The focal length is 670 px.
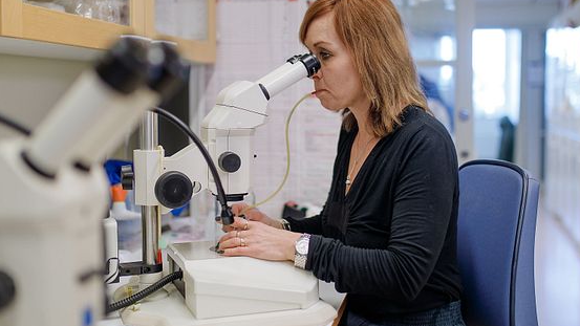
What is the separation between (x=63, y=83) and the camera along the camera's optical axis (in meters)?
2.15

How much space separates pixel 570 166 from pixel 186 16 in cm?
474

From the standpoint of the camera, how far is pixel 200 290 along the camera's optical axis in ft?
4.08

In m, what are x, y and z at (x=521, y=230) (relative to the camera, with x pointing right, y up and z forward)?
(0.52, -0.15, 1.51)

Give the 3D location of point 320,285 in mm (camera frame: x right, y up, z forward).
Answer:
(73, -296, 1640)

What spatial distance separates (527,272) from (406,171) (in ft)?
1.28

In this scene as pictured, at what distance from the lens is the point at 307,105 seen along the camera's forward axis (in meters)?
2.43

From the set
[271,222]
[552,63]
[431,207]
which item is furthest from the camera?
[552,63]

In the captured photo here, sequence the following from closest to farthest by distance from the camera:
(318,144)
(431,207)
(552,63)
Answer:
1. (431,207)
2. (318,144)
3. (552,63)

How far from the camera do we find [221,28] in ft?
8.15

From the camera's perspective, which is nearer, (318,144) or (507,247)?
(507,247)

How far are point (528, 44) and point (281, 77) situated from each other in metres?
8.54

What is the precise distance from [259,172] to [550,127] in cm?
583

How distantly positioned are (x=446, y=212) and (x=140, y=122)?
0.66m

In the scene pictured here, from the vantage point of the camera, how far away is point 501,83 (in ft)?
31.3

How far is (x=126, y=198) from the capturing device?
216cm

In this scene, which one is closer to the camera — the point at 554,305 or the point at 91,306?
the point at 91,306

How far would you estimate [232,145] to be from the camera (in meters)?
1.44

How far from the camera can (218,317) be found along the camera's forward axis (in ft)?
4.12

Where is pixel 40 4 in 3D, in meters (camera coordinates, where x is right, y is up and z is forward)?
(-0.50, 0.32, 1.34)

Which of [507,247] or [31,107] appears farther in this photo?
[31,107]

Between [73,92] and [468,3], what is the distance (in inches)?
124

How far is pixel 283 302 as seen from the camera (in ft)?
4.23
